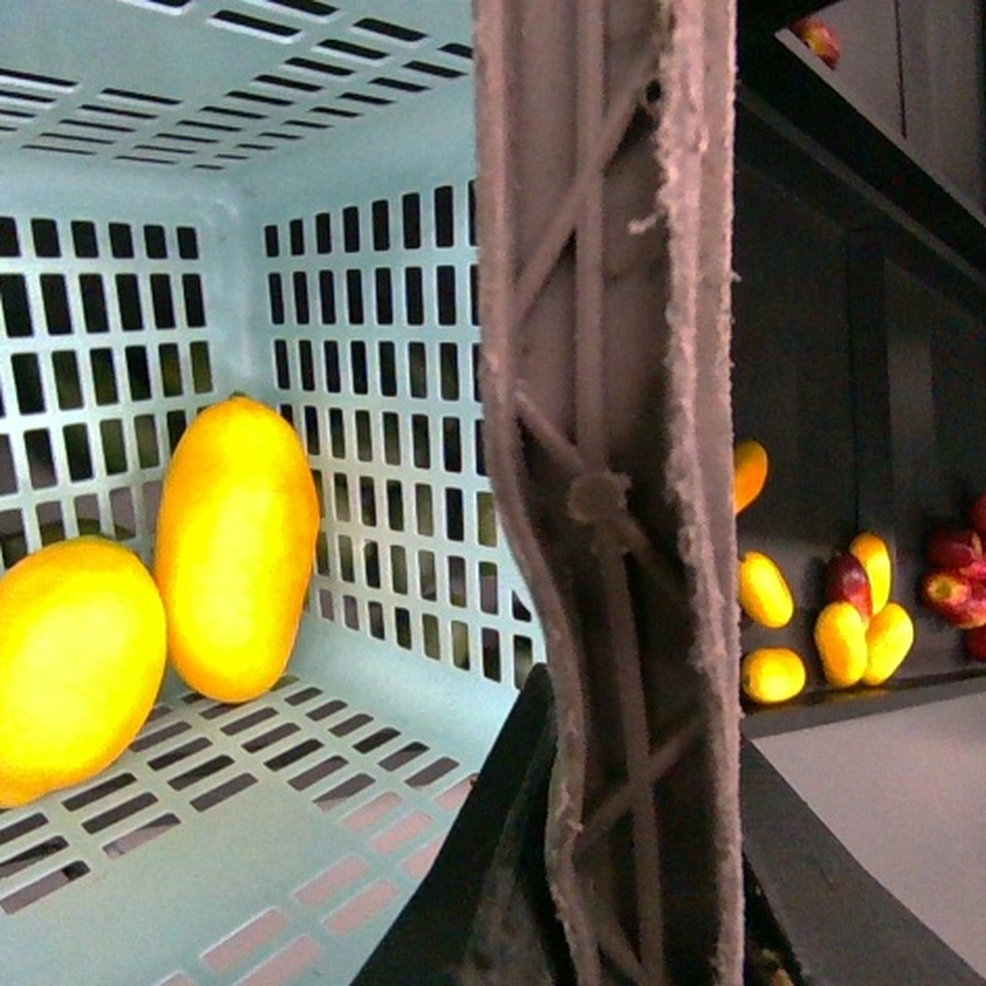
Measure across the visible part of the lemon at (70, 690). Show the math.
True span ≈ 6.8 cm
Edges: (0, 578), (113, 759)
Apparent span = √((113 - 0)² + (759 - 578)²) = 213 px
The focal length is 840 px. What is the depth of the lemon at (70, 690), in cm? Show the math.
Depth = focal length · true span / apparent span = 840 · 6.8 / 213 = 26.8 cm
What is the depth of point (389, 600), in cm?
33.2
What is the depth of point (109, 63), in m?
0.203
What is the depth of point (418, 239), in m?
0.291
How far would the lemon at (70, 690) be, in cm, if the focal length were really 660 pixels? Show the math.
Depth = focal length · true span / apparent span = 660 · 6.8 / 213 = 21.1 cm
